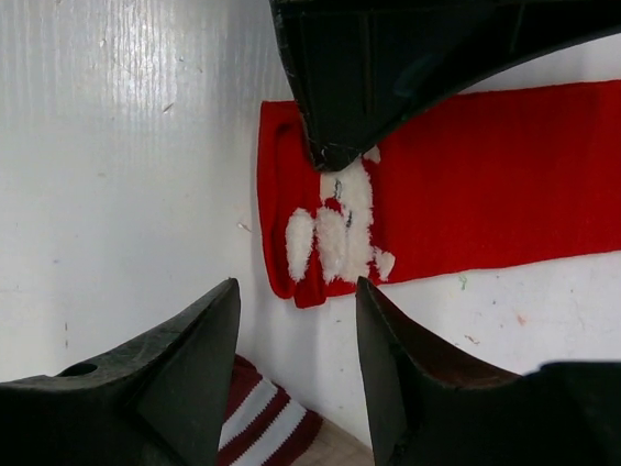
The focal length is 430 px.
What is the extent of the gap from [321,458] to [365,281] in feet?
0.362

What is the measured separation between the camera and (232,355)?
0.453 ft

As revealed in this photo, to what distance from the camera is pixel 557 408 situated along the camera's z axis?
0.033 metres

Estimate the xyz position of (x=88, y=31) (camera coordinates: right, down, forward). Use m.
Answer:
(-0.088, -0.080, 0.171)

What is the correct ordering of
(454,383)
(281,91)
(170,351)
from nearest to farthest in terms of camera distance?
(454,383) → (170,351) → (281,91)

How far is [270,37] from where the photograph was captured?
180 millimetres

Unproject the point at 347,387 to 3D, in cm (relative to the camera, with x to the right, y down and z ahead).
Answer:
(1.8, 7.5, 21.0)

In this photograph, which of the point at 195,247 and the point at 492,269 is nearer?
the point at 195,247

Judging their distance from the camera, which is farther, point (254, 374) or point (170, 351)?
point (254, 374)

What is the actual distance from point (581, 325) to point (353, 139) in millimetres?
162

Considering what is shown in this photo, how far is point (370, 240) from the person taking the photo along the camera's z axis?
19.6cm

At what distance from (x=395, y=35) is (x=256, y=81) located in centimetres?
7.7

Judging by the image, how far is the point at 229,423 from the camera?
19.4 centimetres

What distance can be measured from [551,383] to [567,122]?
20.1cm

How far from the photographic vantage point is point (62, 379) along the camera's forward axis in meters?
0.069

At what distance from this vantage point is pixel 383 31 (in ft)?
0.393

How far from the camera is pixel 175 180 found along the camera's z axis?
0.184 metres

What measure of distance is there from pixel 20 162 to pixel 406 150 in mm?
160

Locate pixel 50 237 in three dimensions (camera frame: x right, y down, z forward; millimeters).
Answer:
(-110, 2, 181)

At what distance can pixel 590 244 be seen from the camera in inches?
8.39

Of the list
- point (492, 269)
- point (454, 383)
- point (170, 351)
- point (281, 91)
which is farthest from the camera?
point (492, 269)

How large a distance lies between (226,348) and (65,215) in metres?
0.102

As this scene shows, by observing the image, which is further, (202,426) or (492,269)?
(492,269)
